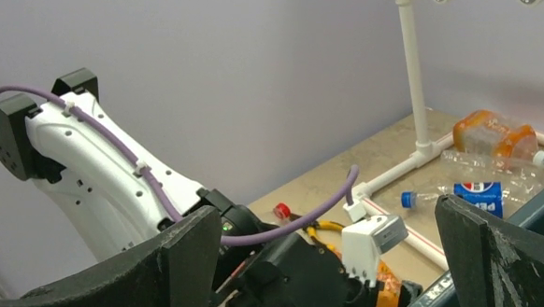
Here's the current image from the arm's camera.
How far does point (337, 140) lie from the point of view of this shot? [centimeters] Number only.
Answer: 99.7
What is the distance between point (337, 140) and point (141, 198), measured point to point? [centimeters] Number only.
Answer: 68.6
Using depth, how far is point (136, 34) from point (536, 286)? [centimeters] Number only.
Answer: 76.2
Say the depth of point (470, 267). [centimeters] Number only.
Answer: 10.5
Work out how far point (68, 252) is from the camera's viewpoint. [centimeters] Number only.
Answer: 79.8
I'm trying to tell which is farther from the camera, point (536, 286) or point (346, 218).
Answer: point (346, 218)
